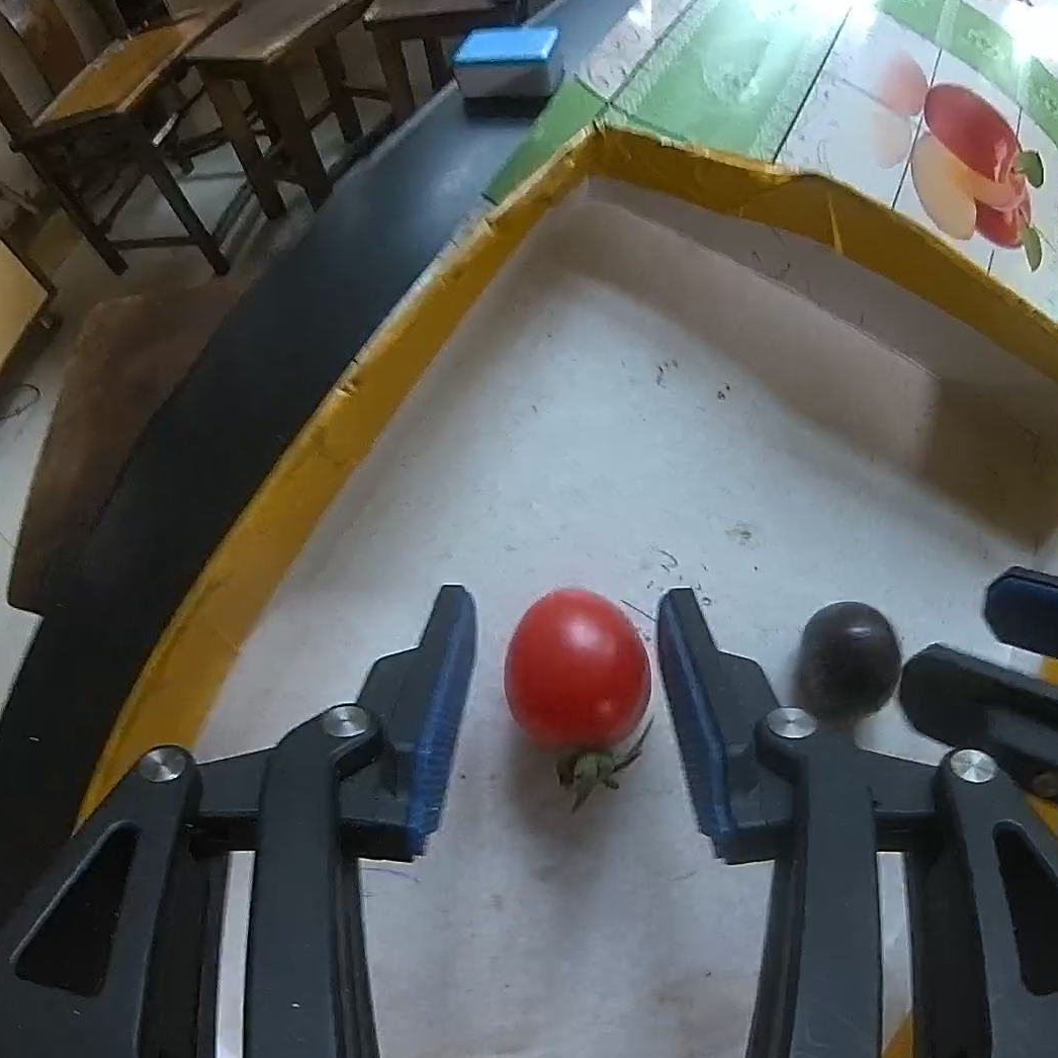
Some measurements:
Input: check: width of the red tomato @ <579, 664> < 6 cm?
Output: Yes
